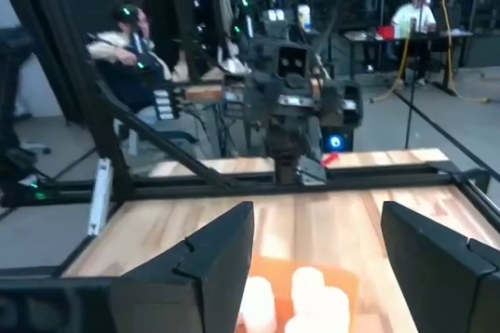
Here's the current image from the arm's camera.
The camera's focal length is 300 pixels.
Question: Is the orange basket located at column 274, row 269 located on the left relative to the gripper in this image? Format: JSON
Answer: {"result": true}

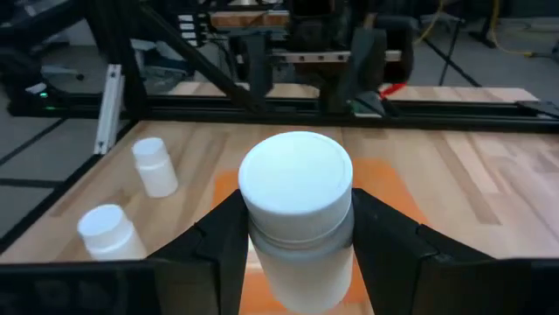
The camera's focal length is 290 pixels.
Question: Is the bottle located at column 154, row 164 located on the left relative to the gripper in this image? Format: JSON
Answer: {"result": true}

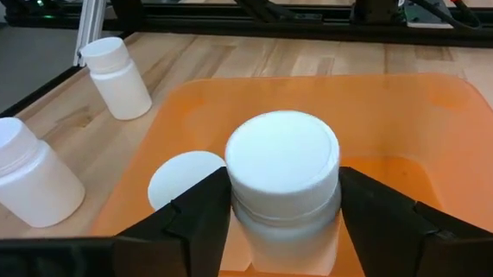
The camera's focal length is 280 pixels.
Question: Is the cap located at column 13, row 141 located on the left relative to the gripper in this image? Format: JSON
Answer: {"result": true}

